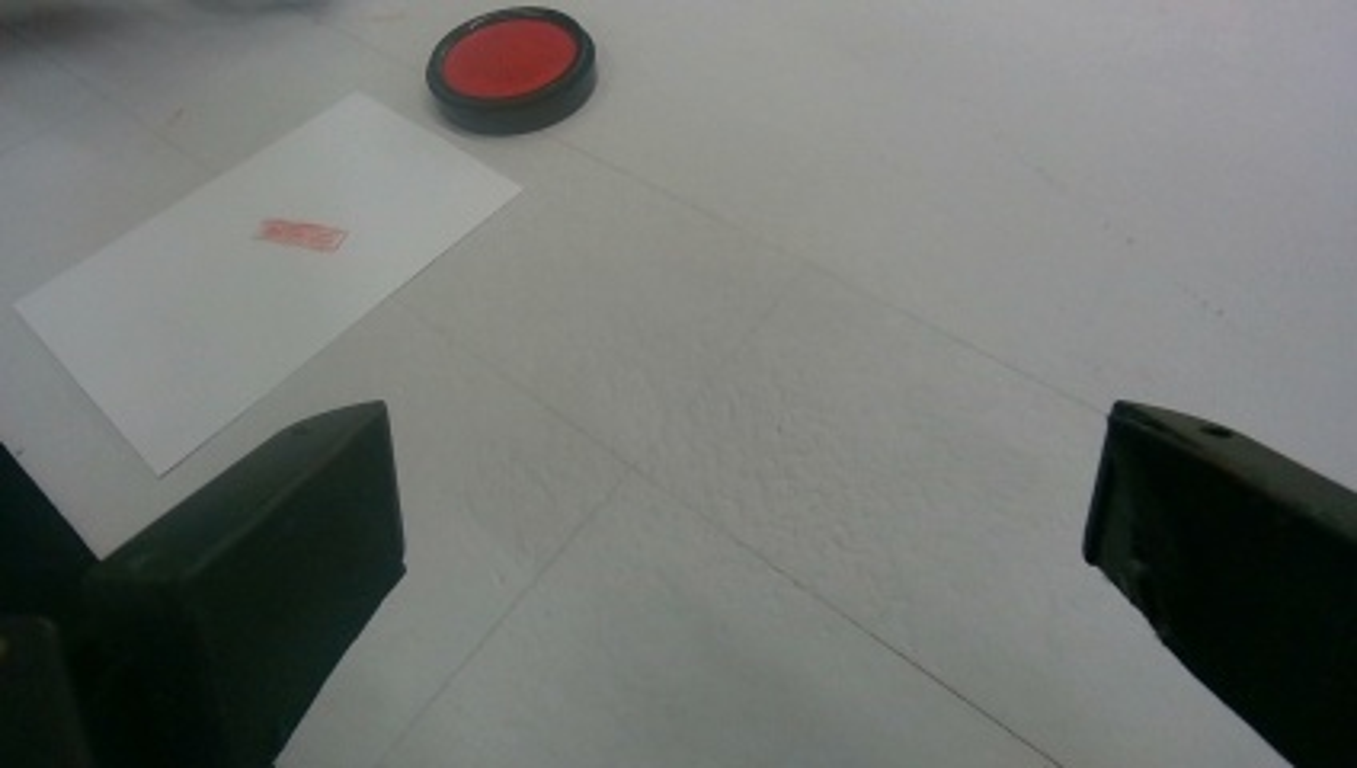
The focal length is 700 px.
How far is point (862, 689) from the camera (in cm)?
16.2
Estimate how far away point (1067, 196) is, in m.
0.24
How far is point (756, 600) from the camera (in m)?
0.17
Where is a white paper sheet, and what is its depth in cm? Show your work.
Pixel: (206, 305)
Edge pixels: (87, 392), (420, 128)
Size in pixels = √((420 − 87)² + (392 − 128)²) = 425 px
Physical size ≈ 14.8 cm
Depth = focal length × physical size ÷ size in pixels = 700 × 14.8 ÷ 425 = 24.4 cm
